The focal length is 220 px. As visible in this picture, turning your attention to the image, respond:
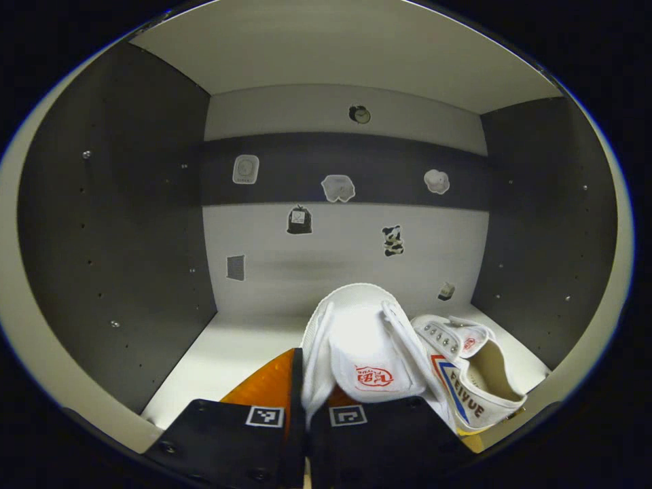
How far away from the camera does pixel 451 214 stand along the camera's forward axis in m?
0.341

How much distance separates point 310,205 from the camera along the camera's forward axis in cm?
32.1

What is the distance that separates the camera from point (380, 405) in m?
0.060

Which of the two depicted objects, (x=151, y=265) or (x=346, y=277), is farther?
(x=346, y=277)

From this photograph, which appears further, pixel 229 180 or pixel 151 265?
pixel 229 180

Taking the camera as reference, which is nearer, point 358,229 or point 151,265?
point 151,265

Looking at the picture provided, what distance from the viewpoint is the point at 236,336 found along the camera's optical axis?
28.2cm

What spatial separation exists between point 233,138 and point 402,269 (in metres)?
0.376

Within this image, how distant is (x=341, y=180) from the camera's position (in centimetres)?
31.7

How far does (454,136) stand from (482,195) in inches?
5.40

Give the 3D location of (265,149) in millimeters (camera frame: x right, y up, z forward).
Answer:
(-89, 166, 295)

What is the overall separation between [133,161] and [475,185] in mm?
510

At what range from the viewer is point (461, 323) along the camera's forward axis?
0.207m

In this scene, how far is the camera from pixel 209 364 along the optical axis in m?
0.209

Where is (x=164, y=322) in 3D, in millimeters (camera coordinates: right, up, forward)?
(-186, -104, 186)

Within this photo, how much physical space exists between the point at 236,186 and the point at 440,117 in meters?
0.388

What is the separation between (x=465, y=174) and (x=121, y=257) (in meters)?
0.508

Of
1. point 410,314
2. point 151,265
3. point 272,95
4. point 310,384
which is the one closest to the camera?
point 310,384

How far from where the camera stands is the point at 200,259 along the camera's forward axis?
0.296 meters

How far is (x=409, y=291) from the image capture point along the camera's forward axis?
1.221ft

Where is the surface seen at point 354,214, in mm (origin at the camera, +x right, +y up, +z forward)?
(45, 53, 331)

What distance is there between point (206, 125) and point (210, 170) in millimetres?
95

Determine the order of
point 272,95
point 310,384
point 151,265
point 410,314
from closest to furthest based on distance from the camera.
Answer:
point 310,384
point 151,265
point 272,95
point 410,314
